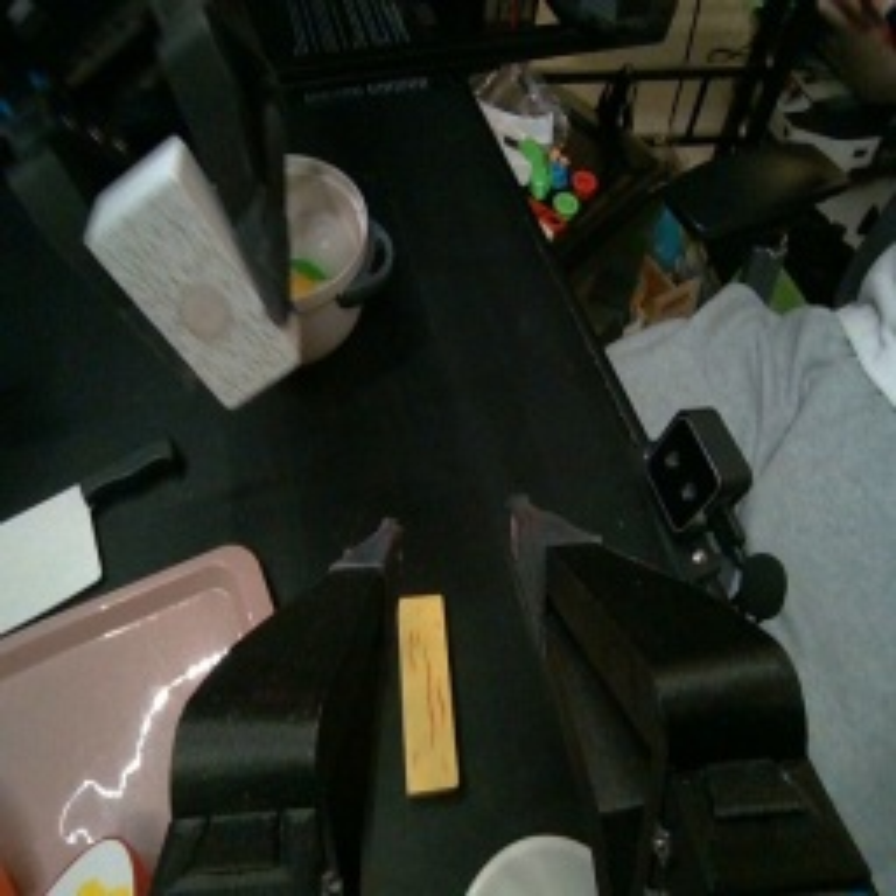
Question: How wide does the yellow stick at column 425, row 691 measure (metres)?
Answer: approx. 0.027 m

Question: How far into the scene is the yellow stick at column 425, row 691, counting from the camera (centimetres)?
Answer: approx. 28.3 cm

